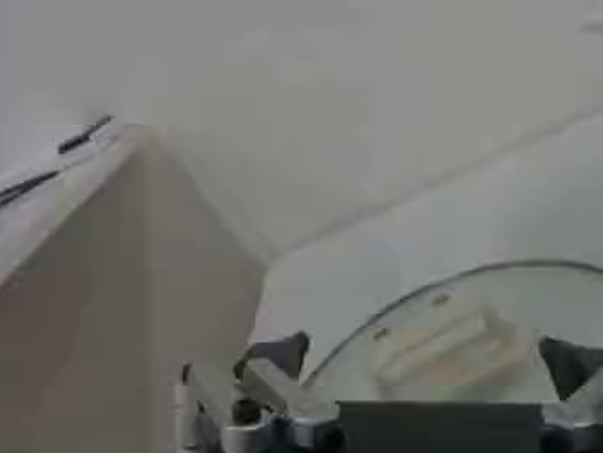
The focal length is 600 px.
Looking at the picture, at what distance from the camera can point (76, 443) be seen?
838 millimetres

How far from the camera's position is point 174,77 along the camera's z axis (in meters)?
0.644

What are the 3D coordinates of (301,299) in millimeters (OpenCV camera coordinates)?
(3, 74, 619)

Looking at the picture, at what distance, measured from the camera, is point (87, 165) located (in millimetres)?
570

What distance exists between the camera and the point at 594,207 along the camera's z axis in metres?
0.483

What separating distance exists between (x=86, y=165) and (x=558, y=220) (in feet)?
1.396

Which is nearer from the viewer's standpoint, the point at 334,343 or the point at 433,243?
the point at 334,343

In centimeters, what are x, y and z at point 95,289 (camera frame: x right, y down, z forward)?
(-23.6, 7.2, 74.7)

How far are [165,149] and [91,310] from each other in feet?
0.731

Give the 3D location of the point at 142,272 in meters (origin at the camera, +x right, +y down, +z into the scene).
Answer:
(-0.182, 0.053, 0.741)

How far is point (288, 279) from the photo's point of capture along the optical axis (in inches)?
26.55

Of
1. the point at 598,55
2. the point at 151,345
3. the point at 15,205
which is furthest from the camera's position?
the point at 151,345

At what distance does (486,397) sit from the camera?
1.197ft

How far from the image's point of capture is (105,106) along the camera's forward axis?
0.659 metres

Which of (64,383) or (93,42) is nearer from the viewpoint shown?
(93,42)

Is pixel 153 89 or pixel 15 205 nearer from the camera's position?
pixel 15 205

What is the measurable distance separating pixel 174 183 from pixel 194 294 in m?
0.142

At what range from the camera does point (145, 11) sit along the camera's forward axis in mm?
617

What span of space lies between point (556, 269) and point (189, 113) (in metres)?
0.414

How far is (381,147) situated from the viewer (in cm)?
66.9

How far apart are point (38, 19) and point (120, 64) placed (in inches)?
3.30

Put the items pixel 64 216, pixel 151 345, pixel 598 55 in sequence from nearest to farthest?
pixel 64 216, pixel 598 55, pixel 151 345

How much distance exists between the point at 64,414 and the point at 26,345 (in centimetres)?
10.8
